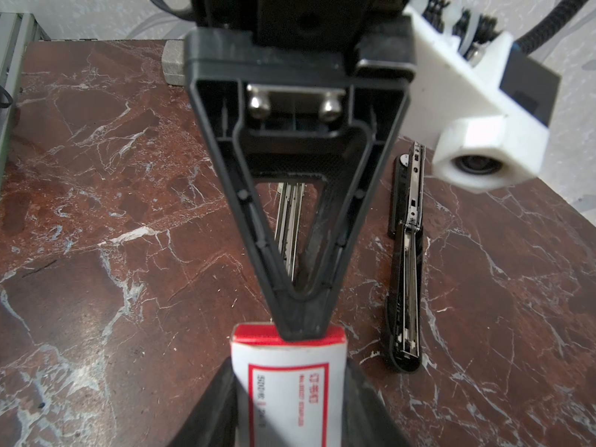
Judging by depth only, is the staples at (286, 399) nearer to the viewer than point (25, 406)? (yes/no)
Yes.
Looking at this photo, what's the depth of the black stapler at (406, 263)?
10.2 inches.
Point (295, 120) is how far from the camera?
3.2 inches.
depth from camera for the grey block at (174, 61)
14.4 inches.
From where this photo was taken, how far away is point (438, 196)?
14.3 inches.
